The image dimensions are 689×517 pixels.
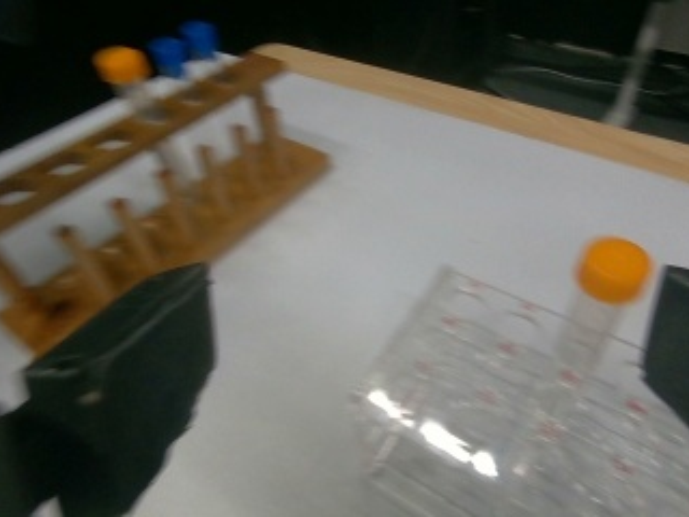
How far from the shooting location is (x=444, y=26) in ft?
4.823

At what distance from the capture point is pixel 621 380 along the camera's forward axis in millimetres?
165

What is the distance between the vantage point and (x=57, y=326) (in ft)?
0.916

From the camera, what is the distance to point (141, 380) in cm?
6.7

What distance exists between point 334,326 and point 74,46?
2.580ft

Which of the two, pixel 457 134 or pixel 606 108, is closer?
pixel 457 134

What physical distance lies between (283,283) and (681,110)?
1.832 m

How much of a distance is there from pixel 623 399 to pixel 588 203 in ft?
0.717

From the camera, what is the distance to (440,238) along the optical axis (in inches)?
12.84

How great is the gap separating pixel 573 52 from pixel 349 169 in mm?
2015

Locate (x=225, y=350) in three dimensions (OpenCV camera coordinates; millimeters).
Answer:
(-68, 53, 276)

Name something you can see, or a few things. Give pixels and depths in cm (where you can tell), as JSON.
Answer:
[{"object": "orange-capped tube", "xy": [608, 289], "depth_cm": 13.8}, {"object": "clear rack", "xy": [528, 410]}]

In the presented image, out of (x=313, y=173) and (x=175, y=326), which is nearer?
(x=175, y=326)

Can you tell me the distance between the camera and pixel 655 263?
0.959 feet

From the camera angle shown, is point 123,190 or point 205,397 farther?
point 123,190

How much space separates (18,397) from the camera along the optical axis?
10.47 inches

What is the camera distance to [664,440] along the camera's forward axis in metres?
0.149

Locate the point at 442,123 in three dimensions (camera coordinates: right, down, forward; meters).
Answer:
(0.092, -0.126, 0.433)
